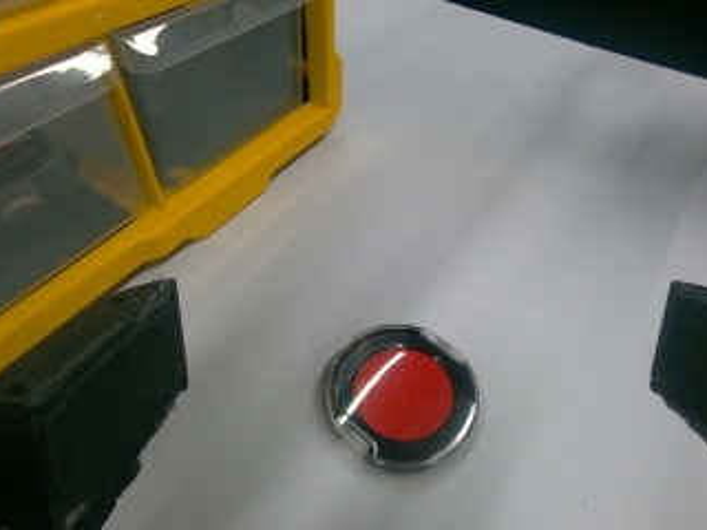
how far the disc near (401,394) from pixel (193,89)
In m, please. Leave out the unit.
0.166

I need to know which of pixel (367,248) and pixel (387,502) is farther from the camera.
pixel (367,248)

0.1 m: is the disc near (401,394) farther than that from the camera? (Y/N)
Y.

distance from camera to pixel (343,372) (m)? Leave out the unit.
0.200

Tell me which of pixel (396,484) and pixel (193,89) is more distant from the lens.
pixel (193,89)

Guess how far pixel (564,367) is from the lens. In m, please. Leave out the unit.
0.214

